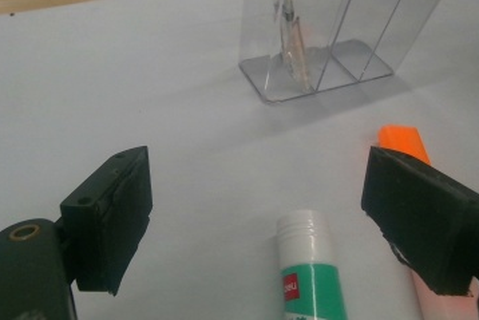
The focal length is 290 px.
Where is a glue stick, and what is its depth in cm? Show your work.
Pixel: (307, 263)
Edges: (281, 269), (334, 263)
Span in the image = sqrt((334 - 281)^2 + (269 - 263)^2) = 53 px
Actual span: about 2.3 cm
Distance from the camera = focal length * actual span / span in the image = 290 * 2.3 / 53 = 12.6 cm
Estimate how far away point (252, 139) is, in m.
0.200
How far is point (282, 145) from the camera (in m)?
0.197
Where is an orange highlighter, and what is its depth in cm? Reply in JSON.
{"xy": [399, 137], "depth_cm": 18.3}
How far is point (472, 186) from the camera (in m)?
0.181
